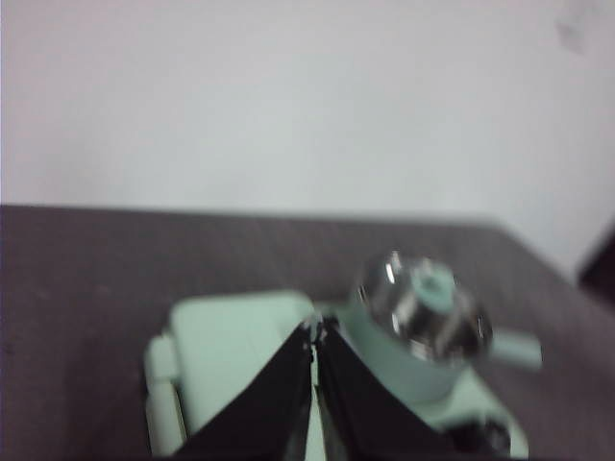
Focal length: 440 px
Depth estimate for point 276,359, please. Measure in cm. 9.7 cm
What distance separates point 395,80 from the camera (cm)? 79.5 cm
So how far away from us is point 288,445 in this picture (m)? 0.081 m
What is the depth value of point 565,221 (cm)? 136.6 cm
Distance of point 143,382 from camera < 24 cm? nope
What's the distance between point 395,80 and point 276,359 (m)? 0.777 m
